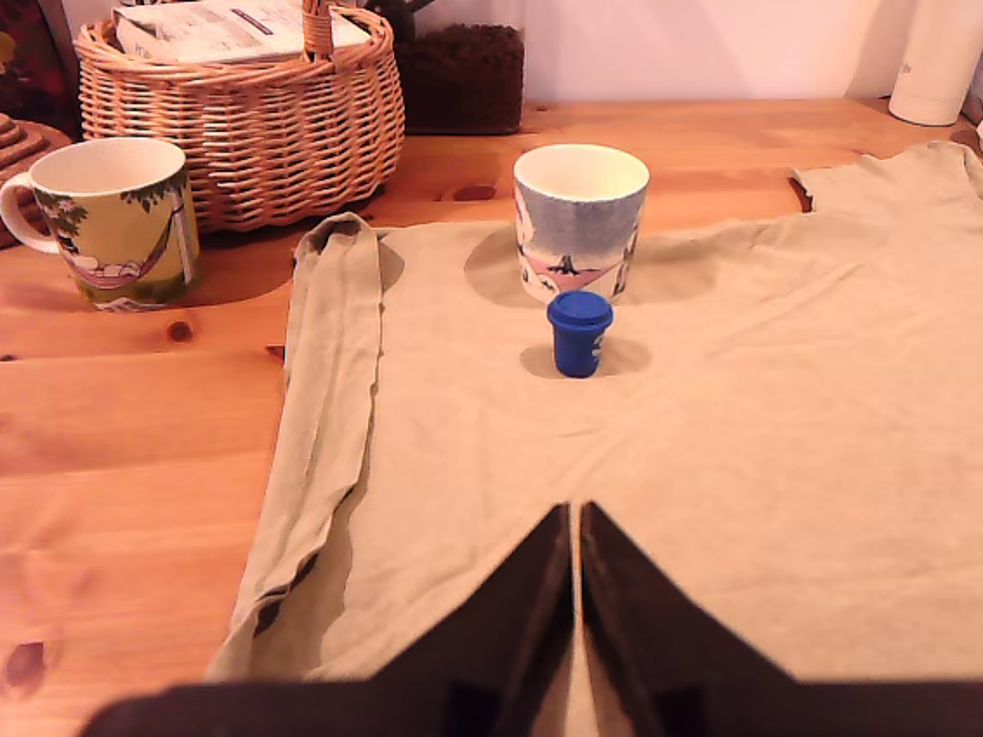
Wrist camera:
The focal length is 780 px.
need width of the cup at column 113, row 199
about 10.4 cm

Checking: how far is the wicker basket at column 287, row 139 from the tan cloth at column 832, row 418?
about 37.2 cm

Give the depth of the wicker basket relative to the camera.
about 50.6 cm

